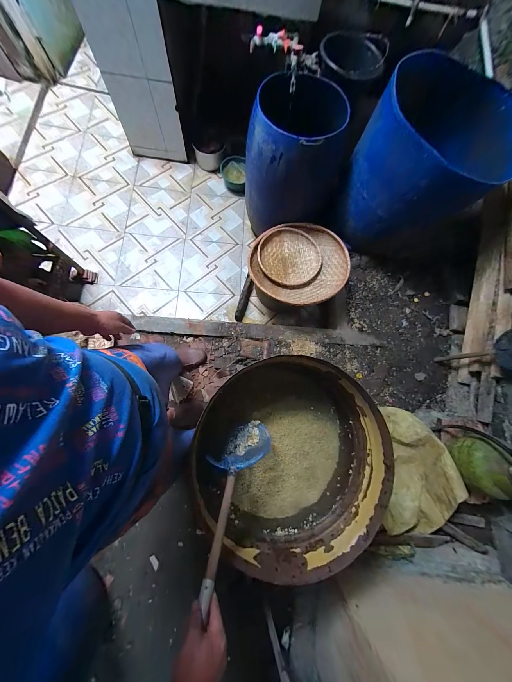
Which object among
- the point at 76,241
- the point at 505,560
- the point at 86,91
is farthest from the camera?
the point at 86,91

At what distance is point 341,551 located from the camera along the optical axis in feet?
2.145

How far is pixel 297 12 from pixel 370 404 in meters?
1.691

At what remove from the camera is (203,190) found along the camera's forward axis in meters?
1.757

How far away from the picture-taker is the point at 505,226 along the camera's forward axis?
1178 millimetres

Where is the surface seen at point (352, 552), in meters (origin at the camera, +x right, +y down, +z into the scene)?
(0.257, 0.566, 0.631)

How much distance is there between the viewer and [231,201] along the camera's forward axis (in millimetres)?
1785

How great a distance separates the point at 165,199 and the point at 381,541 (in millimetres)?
2430

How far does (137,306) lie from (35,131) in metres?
1.456

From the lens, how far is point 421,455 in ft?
3.913

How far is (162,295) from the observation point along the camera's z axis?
5.045 ft

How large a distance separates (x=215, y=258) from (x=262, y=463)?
132.5cm

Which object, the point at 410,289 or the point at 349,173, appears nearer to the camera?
the point at 349,173

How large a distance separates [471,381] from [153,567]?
6.244 ft

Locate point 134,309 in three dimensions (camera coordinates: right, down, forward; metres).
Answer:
(-0.763, -0.197, 1.481)

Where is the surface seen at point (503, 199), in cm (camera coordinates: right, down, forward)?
(118.6, -67.8, 113.3)

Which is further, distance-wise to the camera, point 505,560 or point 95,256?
point 95,256

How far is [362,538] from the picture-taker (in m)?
0.650

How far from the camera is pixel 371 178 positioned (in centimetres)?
115.4

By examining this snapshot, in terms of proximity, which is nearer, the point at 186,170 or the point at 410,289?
the point at 410,289

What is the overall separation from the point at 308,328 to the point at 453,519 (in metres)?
1.217

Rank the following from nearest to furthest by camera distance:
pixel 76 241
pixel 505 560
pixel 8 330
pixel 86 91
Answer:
pixel 8 330, pixel 505 560, pixel 76 241, pixel 86 91

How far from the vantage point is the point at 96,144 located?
1704 millimetres
